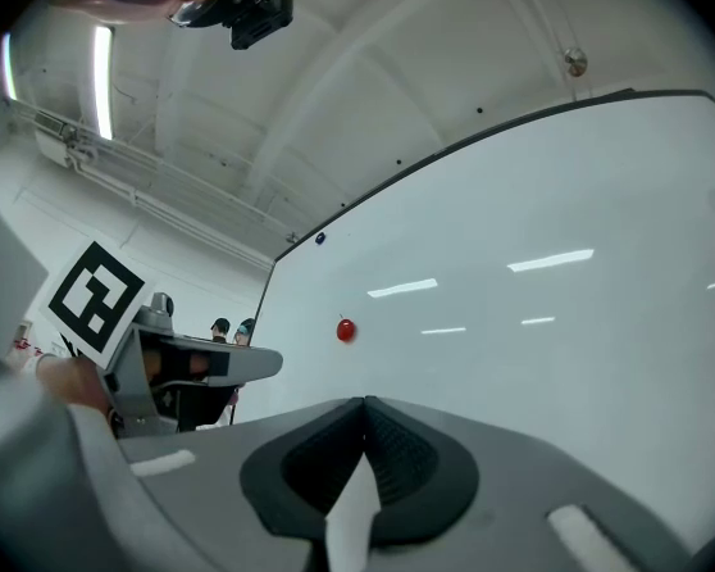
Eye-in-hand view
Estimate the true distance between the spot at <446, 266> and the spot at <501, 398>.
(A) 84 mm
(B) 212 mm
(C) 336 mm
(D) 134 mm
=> (D) 134 mm
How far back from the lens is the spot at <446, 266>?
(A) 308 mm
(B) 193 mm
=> (B) 193 mm
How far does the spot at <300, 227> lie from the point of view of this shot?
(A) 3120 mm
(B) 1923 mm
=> (A) 3120 mm
